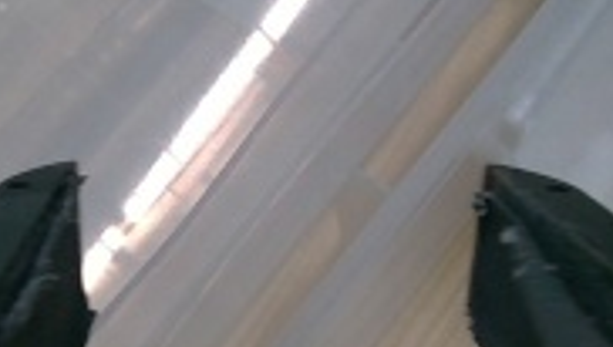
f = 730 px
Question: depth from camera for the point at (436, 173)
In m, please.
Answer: 0.16 metres

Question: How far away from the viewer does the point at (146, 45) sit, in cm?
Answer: 29 centimetres

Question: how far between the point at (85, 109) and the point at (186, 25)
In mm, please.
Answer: 54 millimetres

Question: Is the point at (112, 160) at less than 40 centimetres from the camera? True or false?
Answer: true

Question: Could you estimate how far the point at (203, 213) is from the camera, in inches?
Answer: 11 inches

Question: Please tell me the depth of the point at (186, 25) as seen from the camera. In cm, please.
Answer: 30 centimetres

